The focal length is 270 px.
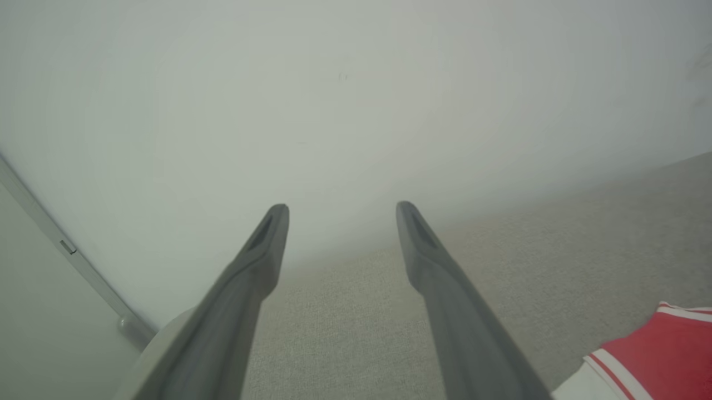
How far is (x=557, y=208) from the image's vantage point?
0.413 m

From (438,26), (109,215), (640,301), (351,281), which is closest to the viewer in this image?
(640,301)

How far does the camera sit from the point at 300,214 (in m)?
0.572

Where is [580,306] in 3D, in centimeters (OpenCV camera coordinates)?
(21.8, 11.2, 25.5)

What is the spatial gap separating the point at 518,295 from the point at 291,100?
0.445 m

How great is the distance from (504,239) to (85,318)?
821mm

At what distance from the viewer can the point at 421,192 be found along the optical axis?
1.879 feet

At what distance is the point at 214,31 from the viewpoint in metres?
0.435

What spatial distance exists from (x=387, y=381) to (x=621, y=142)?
27.29 inches

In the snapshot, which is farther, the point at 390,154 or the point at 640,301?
the point at 390,154

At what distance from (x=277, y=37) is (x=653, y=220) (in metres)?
0.599

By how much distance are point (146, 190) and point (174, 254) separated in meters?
0.154

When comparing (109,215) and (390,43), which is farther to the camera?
(109,215)

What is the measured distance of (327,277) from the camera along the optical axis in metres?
0.409

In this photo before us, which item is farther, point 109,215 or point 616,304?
point 109,215

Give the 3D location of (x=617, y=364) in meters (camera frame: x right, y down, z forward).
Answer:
(0.209, 0.139, 0.202)

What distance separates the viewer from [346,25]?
1.469 ft

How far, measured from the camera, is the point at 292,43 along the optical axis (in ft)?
1.481

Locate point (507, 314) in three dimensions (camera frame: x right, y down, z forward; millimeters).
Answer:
(152, 124, 269)

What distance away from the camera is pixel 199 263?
600 millimetres

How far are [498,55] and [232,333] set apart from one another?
1.903ft

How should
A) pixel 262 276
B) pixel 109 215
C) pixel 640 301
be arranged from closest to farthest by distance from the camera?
pixel 262 276 → pixel 640 301 → pixel 109 215

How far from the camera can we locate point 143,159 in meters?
0.502
